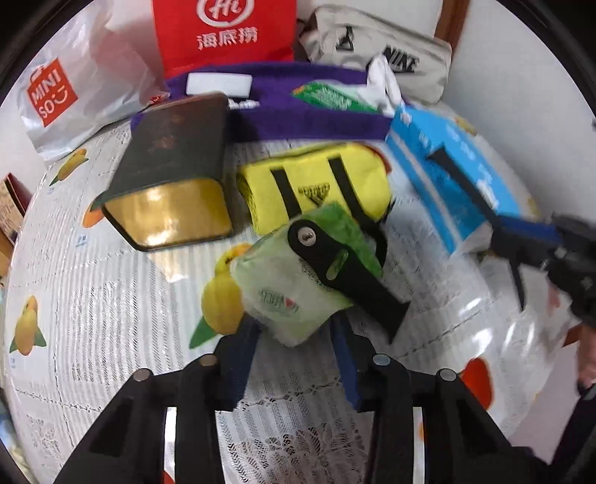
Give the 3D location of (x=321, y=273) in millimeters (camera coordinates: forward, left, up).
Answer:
(120, -14, -8)

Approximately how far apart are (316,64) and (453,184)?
32.7 cm

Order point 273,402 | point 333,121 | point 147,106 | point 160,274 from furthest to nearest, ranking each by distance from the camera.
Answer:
point 147,106, point 333,121, point 160,274, point 273,402

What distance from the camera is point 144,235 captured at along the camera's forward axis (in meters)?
0.133

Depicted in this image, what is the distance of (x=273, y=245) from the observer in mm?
117

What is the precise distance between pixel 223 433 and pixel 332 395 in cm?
6.9

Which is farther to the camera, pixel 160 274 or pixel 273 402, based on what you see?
pixel 160 274

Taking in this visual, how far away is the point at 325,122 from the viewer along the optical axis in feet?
0.670

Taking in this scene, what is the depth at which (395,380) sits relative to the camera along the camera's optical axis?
0.065 m

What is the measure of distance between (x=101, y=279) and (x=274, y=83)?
358 mm

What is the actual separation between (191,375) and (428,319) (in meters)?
0.151

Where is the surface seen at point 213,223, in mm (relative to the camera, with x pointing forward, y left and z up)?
(140, 52, 23)

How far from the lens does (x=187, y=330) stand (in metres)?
0.126

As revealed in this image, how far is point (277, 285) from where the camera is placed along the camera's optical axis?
0.113 meters

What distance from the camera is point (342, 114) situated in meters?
0.199

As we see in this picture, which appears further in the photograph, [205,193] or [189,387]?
[205,193]

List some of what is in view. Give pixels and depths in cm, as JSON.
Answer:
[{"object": "green tissue pack", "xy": [294, 283], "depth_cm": 11.5}, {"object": "short black watch strap", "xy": [335, 268], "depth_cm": 12.2}, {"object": "dark tin box", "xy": [175, 175], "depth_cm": 10.3}]

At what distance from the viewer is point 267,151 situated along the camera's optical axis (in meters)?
0.206
